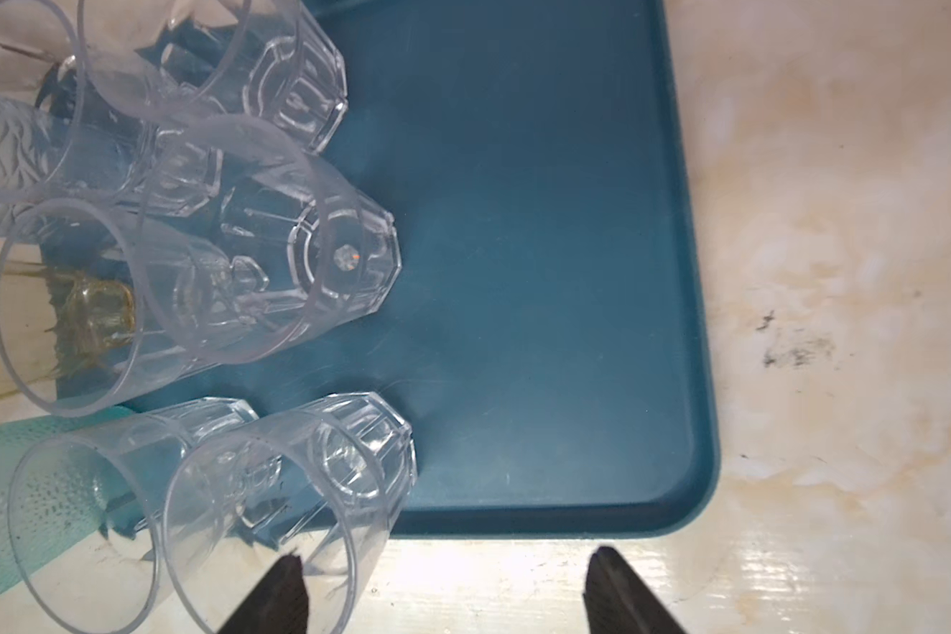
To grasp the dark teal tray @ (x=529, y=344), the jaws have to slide right.
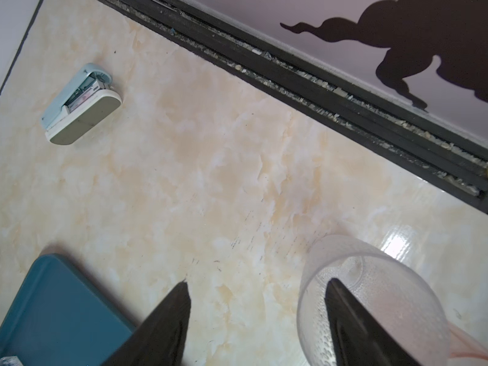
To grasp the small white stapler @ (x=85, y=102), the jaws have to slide left.
